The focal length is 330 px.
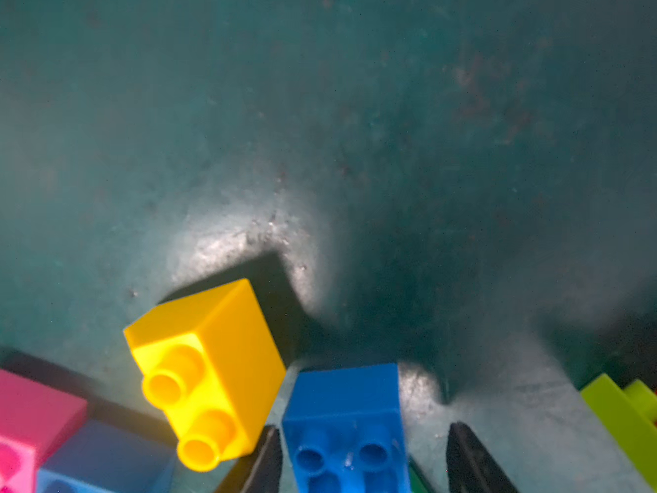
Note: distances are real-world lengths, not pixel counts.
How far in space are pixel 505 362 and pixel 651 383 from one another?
0.045 meters

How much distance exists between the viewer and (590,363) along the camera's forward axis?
0.312ft

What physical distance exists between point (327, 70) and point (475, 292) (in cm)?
6.9

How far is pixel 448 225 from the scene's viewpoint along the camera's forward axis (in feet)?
0.296

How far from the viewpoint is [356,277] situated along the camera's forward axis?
97 mm

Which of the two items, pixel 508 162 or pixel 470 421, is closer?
pixel 508 162

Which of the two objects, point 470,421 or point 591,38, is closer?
point 591,38

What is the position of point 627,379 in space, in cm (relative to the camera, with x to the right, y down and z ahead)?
(9.2, 3.8, 9.5)

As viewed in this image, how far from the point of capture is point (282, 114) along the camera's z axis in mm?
89

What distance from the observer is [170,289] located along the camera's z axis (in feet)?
0.347

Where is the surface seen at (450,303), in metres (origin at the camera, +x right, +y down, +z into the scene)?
(0.037, 0.016, 0.096)

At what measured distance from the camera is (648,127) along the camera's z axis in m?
0.078

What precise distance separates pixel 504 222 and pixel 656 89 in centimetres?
4.5

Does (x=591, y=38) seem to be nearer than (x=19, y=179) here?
Yes

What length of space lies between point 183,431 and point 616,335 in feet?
0.401

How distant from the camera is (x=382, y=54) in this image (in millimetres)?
82

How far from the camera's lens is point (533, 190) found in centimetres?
8.5

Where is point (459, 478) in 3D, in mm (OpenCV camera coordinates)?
(32, 52, 77)

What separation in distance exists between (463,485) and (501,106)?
8.5 centimetres

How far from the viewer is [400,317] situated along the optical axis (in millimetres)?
99

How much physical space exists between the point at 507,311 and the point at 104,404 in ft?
0.452
